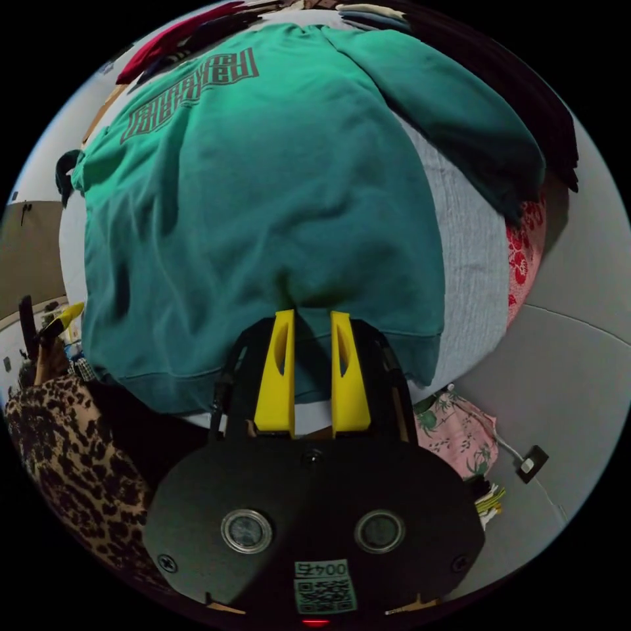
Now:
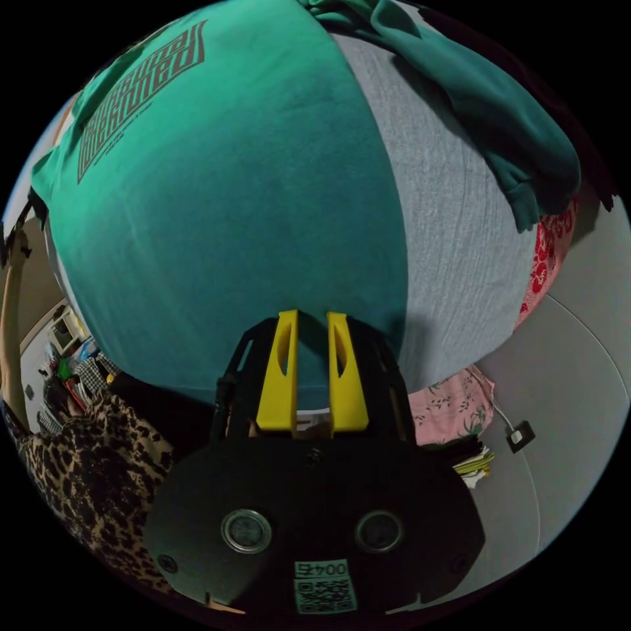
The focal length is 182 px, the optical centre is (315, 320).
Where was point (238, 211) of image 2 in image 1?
[235, 191]
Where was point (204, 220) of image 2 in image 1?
[206, 197]
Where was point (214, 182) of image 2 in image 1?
[221, 170]
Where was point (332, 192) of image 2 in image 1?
[310, 179]
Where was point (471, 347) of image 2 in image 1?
[465, 343]
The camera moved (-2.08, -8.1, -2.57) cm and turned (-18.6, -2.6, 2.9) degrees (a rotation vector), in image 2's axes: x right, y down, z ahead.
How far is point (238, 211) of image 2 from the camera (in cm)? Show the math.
In image 1: (235, 191)
Lens distortion: too large to triangulate
Depth ~ 13.2 cm
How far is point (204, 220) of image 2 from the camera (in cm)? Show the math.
In image 1: (206, 197)
Lens distortion: too large to triangulate
Depth ~ 13.5 cm
